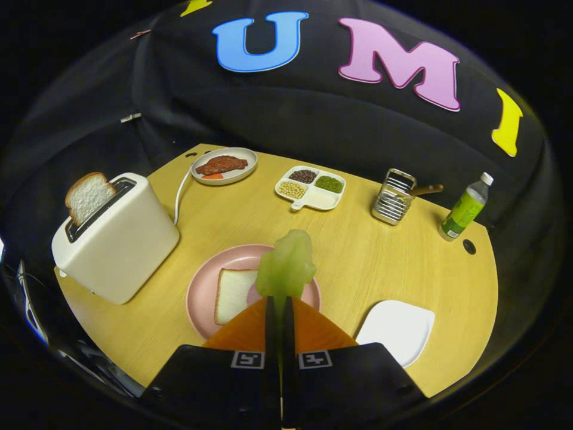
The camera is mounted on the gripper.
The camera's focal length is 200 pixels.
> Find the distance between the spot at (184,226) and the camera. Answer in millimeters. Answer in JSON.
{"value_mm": 397}
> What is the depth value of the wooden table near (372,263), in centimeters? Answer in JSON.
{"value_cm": 34.4}
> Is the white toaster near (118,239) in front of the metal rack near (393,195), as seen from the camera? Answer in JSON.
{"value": true}
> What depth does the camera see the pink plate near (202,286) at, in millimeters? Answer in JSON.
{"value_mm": 274}
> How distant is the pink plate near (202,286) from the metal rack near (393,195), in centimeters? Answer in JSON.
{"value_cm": 42.9}
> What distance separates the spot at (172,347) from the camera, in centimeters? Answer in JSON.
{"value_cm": 19.2}
